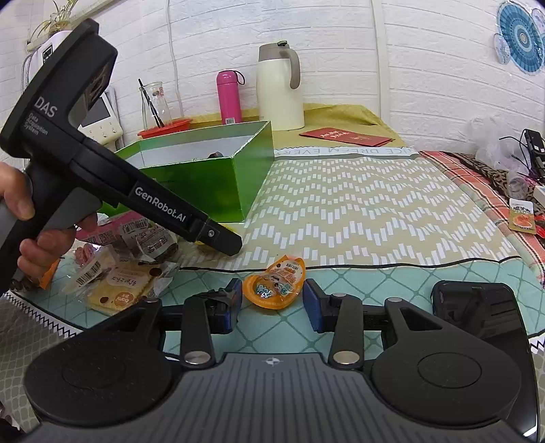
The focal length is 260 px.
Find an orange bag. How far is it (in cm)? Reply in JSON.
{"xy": [273, 288], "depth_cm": 15.0}
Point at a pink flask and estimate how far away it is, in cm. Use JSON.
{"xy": [228, 82], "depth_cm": 66.8}
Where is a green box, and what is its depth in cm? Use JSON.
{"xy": [222, 186], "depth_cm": 24.1}
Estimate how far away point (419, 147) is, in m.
0.744
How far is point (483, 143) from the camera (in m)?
0.635
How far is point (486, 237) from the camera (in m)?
0.183
